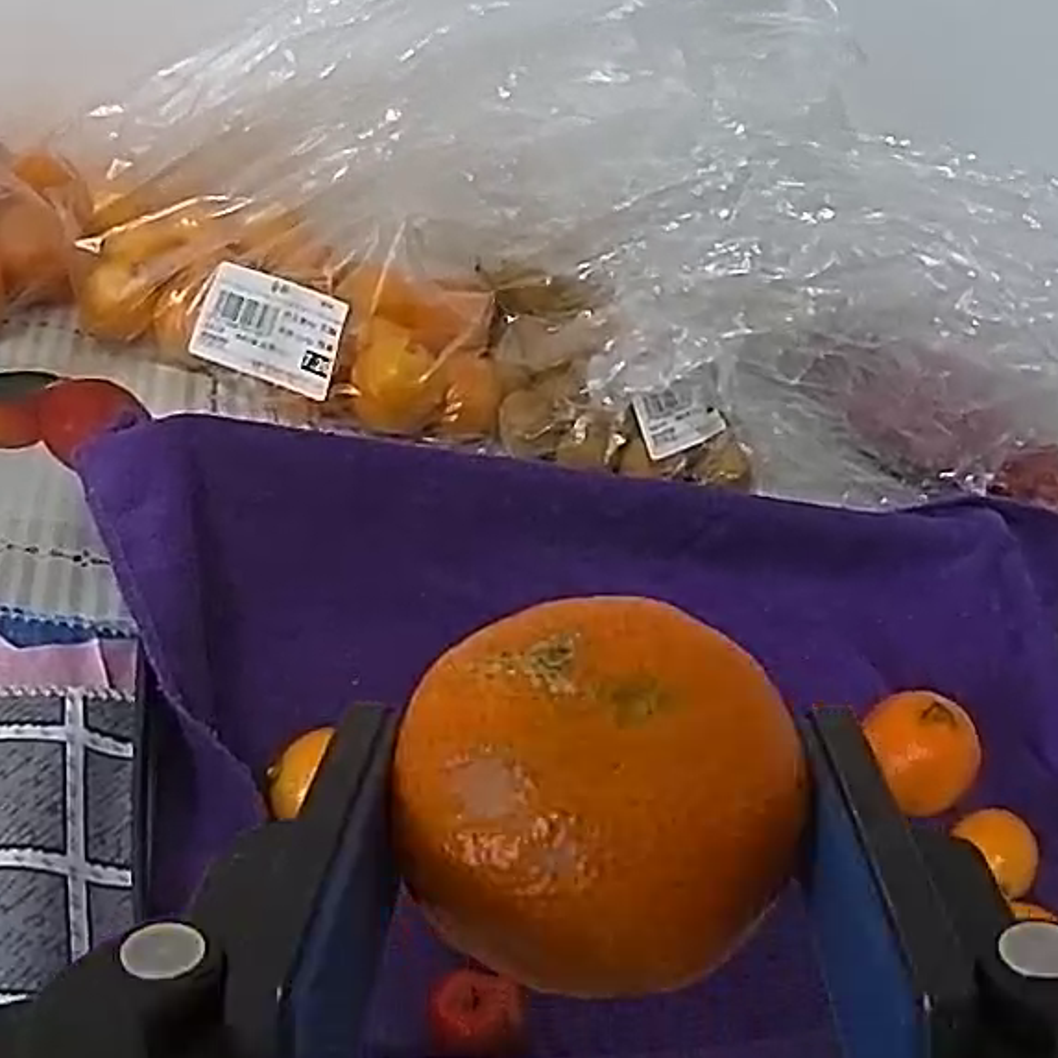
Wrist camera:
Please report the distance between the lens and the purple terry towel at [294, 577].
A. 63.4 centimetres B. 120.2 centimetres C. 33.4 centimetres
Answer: C. 33.4 centimetres
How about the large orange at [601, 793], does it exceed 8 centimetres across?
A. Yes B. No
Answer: B. No
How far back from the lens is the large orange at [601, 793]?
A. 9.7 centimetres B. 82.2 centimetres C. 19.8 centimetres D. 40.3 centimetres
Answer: A. 9.7 centimetres
